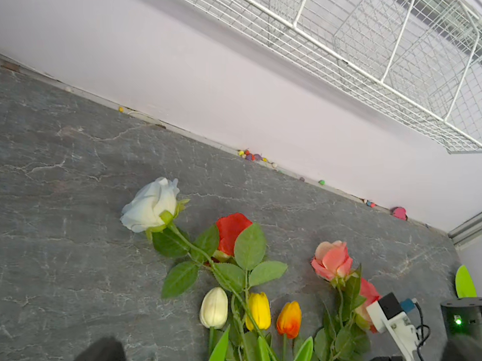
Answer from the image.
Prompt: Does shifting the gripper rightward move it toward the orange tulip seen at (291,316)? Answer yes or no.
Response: Yes.

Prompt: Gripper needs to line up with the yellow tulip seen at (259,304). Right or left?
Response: left

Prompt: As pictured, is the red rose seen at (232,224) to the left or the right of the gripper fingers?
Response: left

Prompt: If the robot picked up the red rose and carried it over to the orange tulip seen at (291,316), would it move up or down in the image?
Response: down

